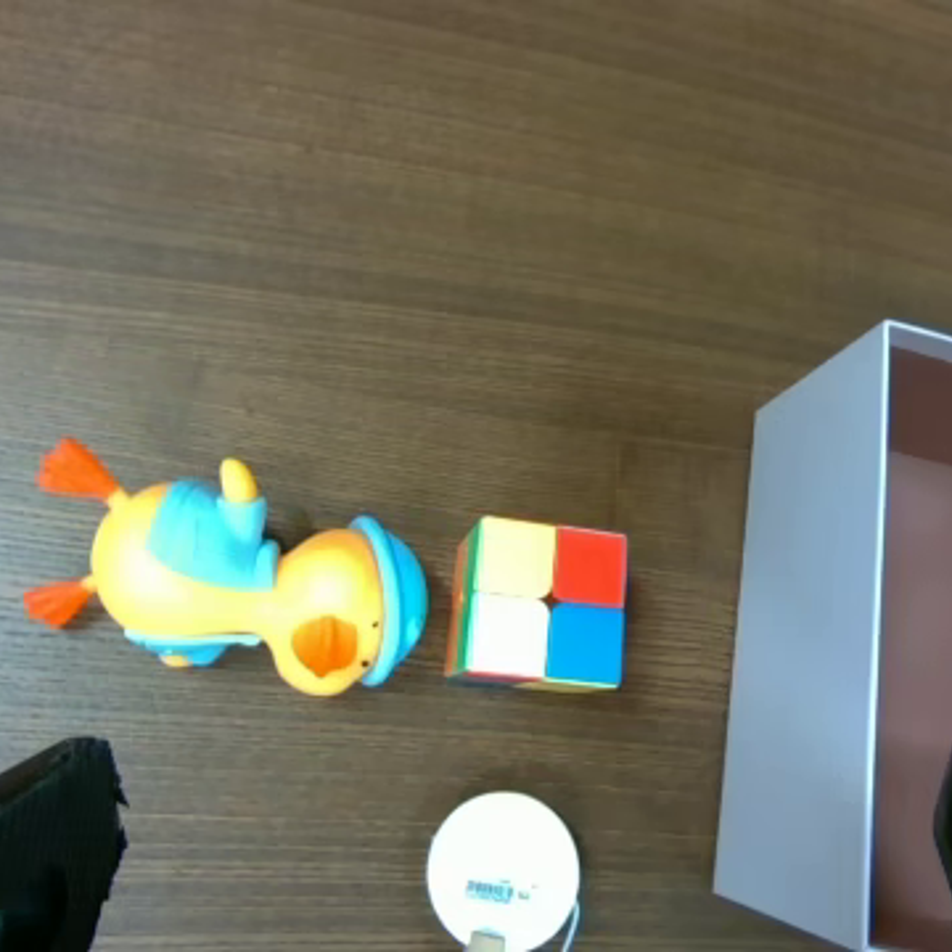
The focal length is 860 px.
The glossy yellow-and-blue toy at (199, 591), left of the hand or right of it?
left

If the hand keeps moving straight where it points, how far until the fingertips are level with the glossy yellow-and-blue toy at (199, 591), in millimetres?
141

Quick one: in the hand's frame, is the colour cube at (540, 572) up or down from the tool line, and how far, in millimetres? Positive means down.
76

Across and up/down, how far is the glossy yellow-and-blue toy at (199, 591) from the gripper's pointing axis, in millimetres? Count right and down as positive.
[-98, 69]

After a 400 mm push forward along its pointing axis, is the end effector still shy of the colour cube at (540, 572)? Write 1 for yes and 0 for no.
0

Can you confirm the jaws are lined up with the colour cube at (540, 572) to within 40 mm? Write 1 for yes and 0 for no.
0

